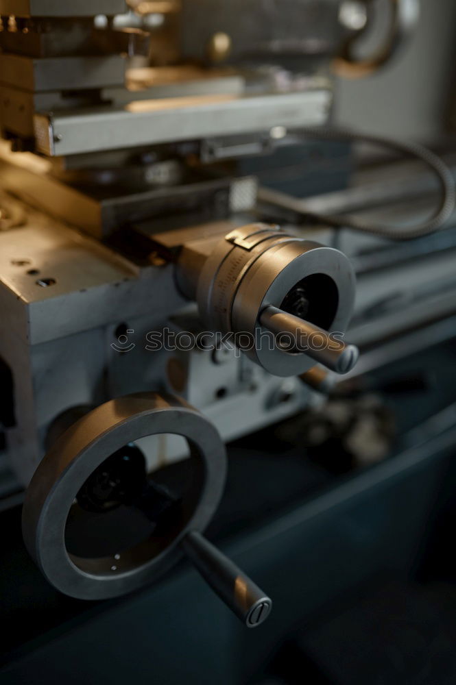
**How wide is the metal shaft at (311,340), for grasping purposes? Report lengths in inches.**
It's about 0.7in across.

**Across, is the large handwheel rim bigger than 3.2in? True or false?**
True.

